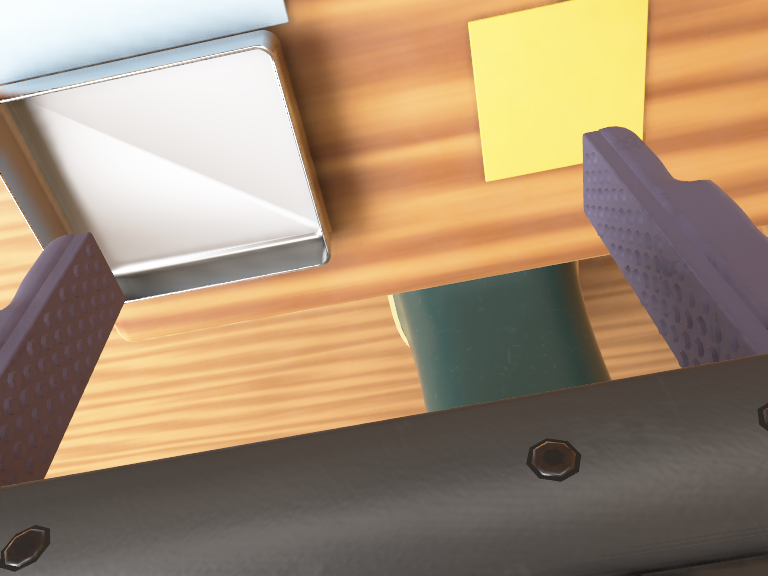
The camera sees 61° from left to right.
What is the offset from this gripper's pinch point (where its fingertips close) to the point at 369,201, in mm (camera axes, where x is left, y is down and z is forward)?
(2, -58, 405)

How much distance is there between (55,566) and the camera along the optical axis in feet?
0.198

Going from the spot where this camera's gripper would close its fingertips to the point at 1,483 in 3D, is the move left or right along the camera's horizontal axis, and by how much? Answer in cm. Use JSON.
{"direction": "left", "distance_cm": 5.1}

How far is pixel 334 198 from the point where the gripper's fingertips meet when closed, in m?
0.407

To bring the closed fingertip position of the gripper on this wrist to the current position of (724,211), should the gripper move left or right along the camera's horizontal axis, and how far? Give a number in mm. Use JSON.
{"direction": "right", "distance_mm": 66}

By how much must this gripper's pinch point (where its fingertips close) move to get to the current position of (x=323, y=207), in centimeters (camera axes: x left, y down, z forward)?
(3.9, -5.0, 38.6)

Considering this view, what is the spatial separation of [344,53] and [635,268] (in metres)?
0.407

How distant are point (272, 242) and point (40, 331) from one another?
45.1cm

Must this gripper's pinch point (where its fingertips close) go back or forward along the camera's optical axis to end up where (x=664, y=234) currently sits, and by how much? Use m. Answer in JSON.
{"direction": "back", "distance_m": 0.045}

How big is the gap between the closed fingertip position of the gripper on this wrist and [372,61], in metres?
0.371

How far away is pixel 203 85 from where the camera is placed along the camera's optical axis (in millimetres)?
490

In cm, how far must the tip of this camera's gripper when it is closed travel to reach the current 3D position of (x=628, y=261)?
6.3

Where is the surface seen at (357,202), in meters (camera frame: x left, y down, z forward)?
(0.022, -0.072, 0.556)

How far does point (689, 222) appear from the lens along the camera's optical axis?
106mm

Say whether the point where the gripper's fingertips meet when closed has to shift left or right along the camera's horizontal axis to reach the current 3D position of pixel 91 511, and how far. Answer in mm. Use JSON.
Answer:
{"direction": "left", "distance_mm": 19}

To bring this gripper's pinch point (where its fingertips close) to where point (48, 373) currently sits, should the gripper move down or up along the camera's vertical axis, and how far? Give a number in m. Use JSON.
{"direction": "down", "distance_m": 0.032}

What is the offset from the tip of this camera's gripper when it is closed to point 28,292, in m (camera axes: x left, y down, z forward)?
(0.060, 0.016, -0.021)

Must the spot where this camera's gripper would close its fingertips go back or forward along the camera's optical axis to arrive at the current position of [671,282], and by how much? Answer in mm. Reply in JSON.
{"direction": "back", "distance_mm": 45}

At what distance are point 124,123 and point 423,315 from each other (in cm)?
61.2

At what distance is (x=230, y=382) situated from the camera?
1698mm
